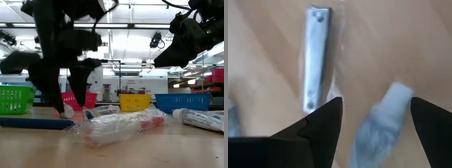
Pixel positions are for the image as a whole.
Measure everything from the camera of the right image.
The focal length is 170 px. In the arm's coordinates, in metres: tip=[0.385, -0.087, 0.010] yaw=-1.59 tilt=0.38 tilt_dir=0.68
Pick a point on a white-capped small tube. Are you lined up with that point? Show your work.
White-capped small tube: pixel (383, 117)
Going straight down, the gripper lands at: (380, 102)
Error right in the picture ≈ 0.003 m
Error up in the picture ≈ -0.010 m
Picture right, in the arm's axes = (cos(yaw), sin(yaw)) = (cos(-1.59), sin(-1.59)) = (-0.019, -1.000)
Picture up, in the arm's axes = (-sin(yaw), cos(yaw)) = (1.000, -0.019)
Move = error right × picture right + error up × picture up = 0.003 × (-0.019, -1.000) + (-0.010) × (1.000, -0.019) = (-0.010, -0.003) m
Target = tip + move = (0.385, -0.087) + (-0.010, -0.003) = (0.375, -0.090) m
Distance to move = √((-0.010)² + (-0.003)²) = 0.010 m
Lined up (within 0.02 m)? 0.010 < 0.02, so yes
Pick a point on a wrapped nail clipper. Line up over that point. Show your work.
Wrapped nail clipper: pixel (315, 58)
Going straight down, the gripper lands at: (380, 102)
Error right in the picture ≈ -0.047 m
Error up in the picture ≈ 0.032 m
Picture right, in the arm's axes = (cos(yaw), sin(yaw)) = (cos(-1.59), sin(-1.59)) = (-0.019, -1.000)
Picture up, in the arm's axes = (-sin(yaw), cos(yaw)) = (1.000, -0.019)
Move = error right × picture right + error up × picture up = -0.047 × (-0.019, -1.000) + 0.032 × (1.000, -0.019) = (0.033, 0.046) m
Target = tip + move = (0.385, -0.087) + (0.033, 0.046) = (0.418, -0.041) m
Distance to move = √(0.033² + 0.046²) = 0.057 m
Lined up already (within 0.02 m)? 0.057 ≥ 0.02, so no
